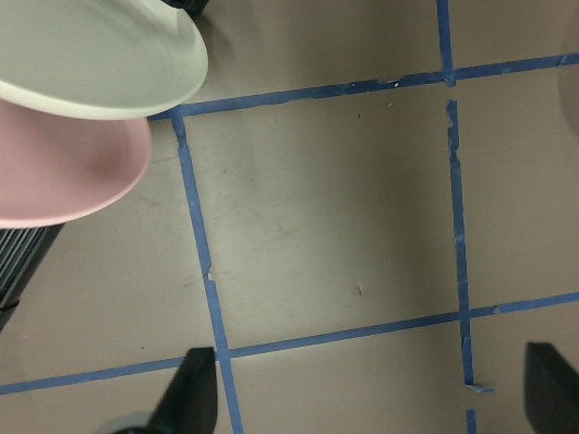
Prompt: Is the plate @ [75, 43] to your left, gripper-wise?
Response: Yes

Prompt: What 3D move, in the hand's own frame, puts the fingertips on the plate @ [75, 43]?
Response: Left 17.2cm, up 12.3cm and forward 17.2cm

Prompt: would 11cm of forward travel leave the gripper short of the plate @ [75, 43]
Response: Yes

